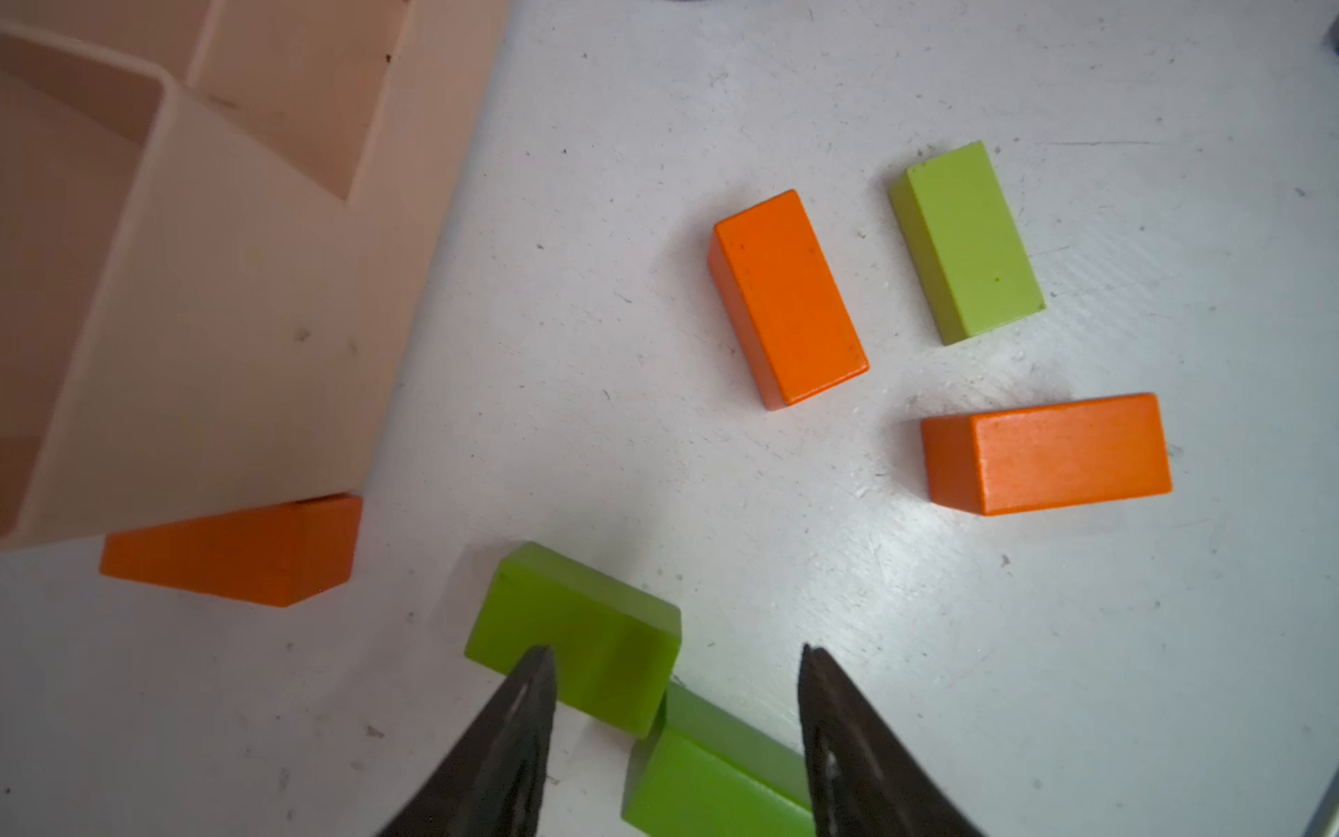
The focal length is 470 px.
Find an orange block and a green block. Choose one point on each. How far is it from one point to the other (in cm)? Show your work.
Orange block: pixel (764, 259), depth: about 14.7 cm
Green block: pixel (950, 207), depth: about 16.3 cm
Offset across the image: about 7.1 cm
Depth offset = 16.3 - 14.7 = 1.6 cm
Distance = sqrt(offset across the image^2 + depth offset^2) = sqrt(7.1^2 + 1.6^2) = 7.3 cm
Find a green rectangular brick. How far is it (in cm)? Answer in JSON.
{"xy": [713, 780], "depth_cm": 13.7}
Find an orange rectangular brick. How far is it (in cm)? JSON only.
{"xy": [276, 553], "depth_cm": 14.2}
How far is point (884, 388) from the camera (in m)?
0.174
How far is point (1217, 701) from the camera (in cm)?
16.7
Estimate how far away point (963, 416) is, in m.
0.149
